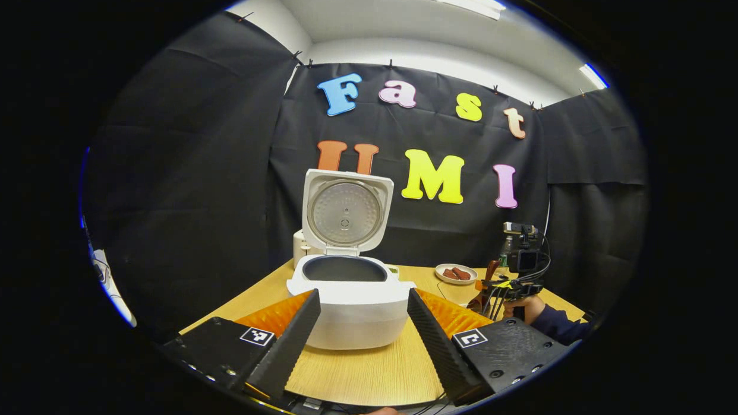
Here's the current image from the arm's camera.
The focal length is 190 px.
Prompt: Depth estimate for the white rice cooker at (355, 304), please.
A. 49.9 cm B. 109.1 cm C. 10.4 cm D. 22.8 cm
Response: D. 22.8 cm

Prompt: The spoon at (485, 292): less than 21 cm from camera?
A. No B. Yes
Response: A. No

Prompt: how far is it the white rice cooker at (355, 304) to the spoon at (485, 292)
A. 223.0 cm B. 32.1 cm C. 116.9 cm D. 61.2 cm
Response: B. 32.1 cm

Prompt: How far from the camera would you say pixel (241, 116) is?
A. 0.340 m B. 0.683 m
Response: B. 0.683 m

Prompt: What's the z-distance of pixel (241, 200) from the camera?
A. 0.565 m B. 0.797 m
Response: B. 0.797 m

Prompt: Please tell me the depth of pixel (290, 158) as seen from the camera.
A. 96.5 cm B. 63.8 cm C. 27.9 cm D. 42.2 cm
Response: A. 96.5 cm

